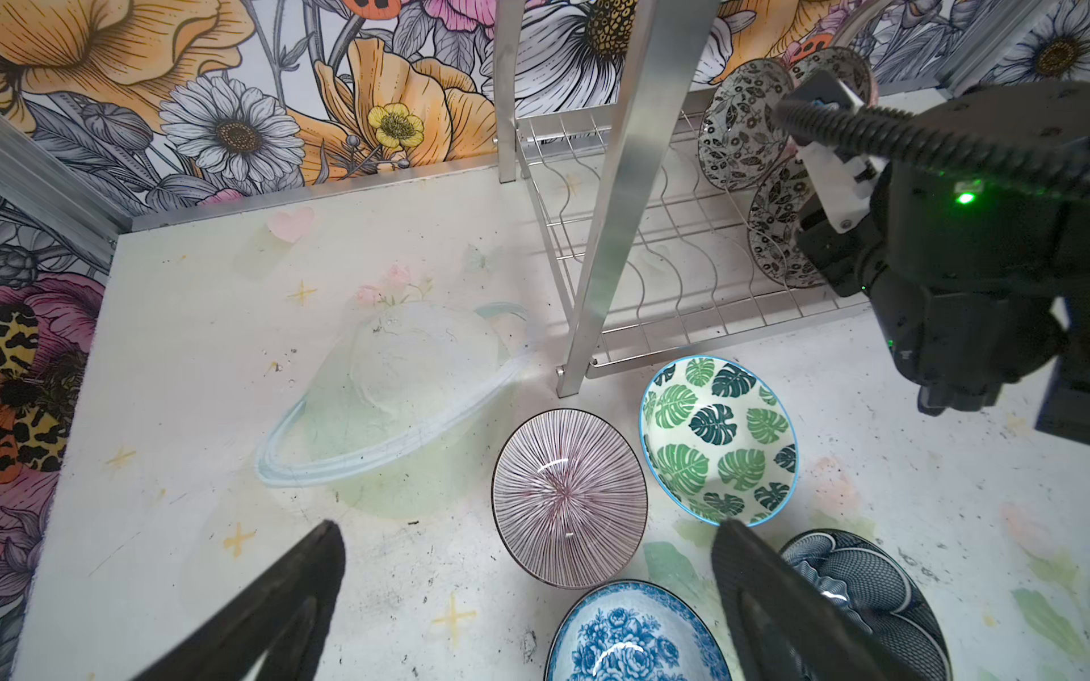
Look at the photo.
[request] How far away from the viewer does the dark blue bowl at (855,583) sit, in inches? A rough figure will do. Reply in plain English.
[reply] The dark blue bowl at (855,583) is at a depth of 11 inches.
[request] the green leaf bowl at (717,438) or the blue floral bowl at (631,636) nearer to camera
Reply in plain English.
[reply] Measured from the camera, the closer of the green leaf bowl at (717,438) and the blue floral bowl at (631,636) is the blue floral bowl.
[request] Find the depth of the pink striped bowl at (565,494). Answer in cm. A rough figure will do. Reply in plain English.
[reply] Seen from the camera, the pink striped bowl at (565,494) lies at a depth of 32 centimeters.
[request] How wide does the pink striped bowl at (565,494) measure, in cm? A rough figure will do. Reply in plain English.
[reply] The pink striped bowl at (565,494) is approximately 11 centimeters in width.
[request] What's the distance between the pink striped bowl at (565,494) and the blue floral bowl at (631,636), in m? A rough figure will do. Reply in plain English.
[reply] Taking depth into account, the pink striped bowl at (565,494) and the blue floral bowl at (631,636) are 0.10 meters apart.
